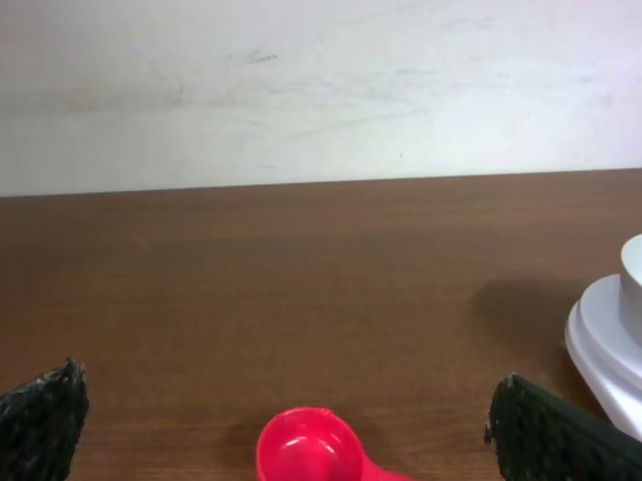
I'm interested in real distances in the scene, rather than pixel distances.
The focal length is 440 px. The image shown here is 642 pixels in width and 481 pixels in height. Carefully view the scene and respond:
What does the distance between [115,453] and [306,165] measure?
1.436 feet

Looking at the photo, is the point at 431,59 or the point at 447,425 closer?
the point at 447,425

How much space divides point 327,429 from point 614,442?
20.1 cm

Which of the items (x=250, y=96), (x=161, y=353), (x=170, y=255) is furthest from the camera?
(x=250, y=96)

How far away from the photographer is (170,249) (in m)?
0.473

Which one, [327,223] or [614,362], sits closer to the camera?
[614,362]

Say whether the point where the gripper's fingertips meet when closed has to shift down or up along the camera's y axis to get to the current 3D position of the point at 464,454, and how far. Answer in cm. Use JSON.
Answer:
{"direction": "down", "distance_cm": 9.4}

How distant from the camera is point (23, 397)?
7.2 centimetres

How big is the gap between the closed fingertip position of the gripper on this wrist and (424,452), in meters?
0.205

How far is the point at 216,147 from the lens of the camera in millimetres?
593

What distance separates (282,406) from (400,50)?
1.472 ft

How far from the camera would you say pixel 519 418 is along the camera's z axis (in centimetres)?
9.1

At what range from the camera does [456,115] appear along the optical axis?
58.9cm

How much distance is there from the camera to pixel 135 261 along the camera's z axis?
45.3cm

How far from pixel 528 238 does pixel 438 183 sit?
0.537ft

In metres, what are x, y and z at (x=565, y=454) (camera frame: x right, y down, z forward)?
(0.042, 0.037, 0.077)

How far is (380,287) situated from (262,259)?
0.126m

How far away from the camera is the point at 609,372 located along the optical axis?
280mm

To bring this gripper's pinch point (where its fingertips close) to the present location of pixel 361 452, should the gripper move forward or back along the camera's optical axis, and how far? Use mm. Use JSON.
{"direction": "forward", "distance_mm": 139}

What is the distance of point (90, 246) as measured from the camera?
48.0 centimetres

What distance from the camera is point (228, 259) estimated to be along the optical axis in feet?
1.484

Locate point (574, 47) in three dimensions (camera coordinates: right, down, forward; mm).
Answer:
(314, -240, 554)

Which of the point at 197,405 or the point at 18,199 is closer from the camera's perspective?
the point at 197,405

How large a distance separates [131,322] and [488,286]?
32.0 cm

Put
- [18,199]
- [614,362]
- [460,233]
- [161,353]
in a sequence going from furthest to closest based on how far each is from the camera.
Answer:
1. [18,199]
2. [460,233]
3. [161,353]
4. [614,362]

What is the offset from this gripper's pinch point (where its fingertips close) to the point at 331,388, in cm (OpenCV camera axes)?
(1.3, 7.0, 21.1)

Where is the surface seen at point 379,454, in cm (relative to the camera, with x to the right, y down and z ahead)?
(3.5, 12.9, 26.2)
